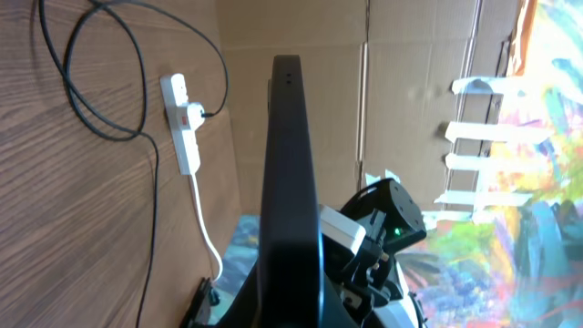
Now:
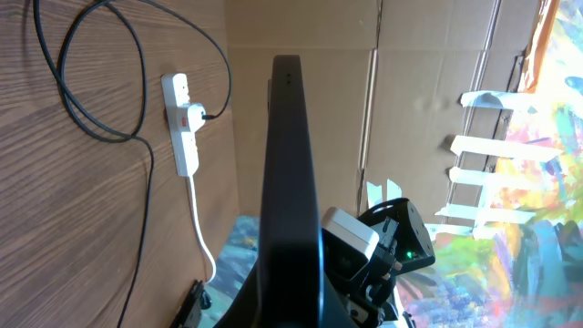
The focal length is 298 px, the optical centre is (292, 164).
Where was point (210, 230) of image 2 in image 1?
[215, 229]
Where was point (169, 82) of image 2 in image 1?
[168, 82]
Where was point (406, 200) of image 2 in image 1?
moved
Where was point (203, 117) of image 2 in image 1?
[202, 115]
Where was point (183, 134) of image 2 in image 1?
[184, 132]
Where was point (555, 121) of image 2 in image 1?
[544, 103]
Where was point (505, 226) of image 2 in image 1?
[503, 209]
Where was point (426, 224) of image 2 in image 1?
[425, 212]
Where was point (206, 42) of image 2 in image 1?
[200, 44]
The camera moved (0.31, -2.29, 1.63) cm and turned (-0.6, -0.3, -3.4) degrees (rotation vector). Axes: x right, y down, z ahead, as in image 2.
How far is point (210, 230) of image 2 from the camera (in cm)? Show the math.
Same point in image 1: (215, 229)
Lens distortion: small
Corrected for the turn = (215, 229) rotated by (0.6, 0.3, 3.4) degrees = (213, 221)
Shift in y = 221 - 230 = -9 px, too small to triangulate
Depth: about 82.0 cm
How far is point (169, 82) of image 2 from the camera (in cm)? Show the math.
Same point in image 1: (168, 82)
Lens distortion: small
Corrected for the turn = (168, 82) rotated by (0.6, 0.3, 3.4) degrees = (175, 72)
Shift in y = 72 - 82 = -10 px
Pixels from centre = 72 - 164 = -92 px
Depth = (focal length * move down - pixels from centre * move ahead) / shift = (298 * (-2.29) - (-92) * 1.63) / (-10) = (-682.42 - (-149.96)) / (-10) = -532.46 / (-10) = 53.2 cm
